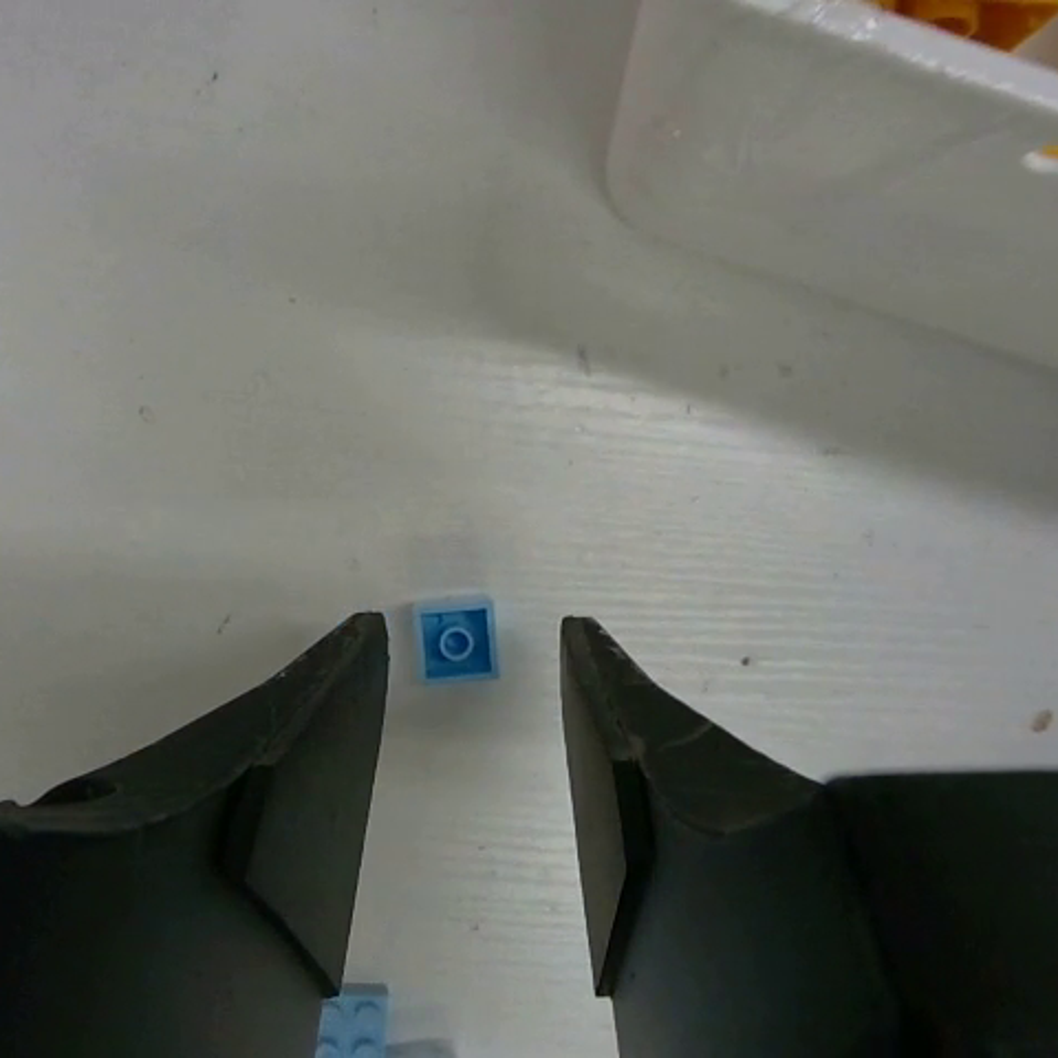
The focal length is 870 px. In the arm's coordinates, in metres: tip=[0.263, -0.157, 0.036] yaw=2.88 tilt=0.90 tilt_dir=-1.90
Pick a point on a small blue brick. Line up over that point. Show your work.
Small blue brick: at (457, 644)
Going straight down, the gripper lands at: (479, 624)
Error right in the image: about -0.004 m
Error up in the image: about -0.003 m
Image right, in the arm's axes = (cos(yaw), sin(yaw)) = (cos(2.88), sin(2.88)) = (-0.966, 0.259)
Image up, in the arm's axes = (-sin(yaw), cos(yaw)) = (-0.259, -0.966)
Move = error right * image right + error up * image up = -0.004 * (-0.966, 0.259) + (-0.003) * (-0.259, -0.966) = (0.005, 0.002) m
Target = tip + move = (0.263, -0.157) + (0.005, 0.002) = (0.268, -0.155) m
Length of the move = sqrt(0.005^2 + 0.002^2) = 0.005 m
Already lined up (within 0.02 m)? 0.005 < 0.02, so yes
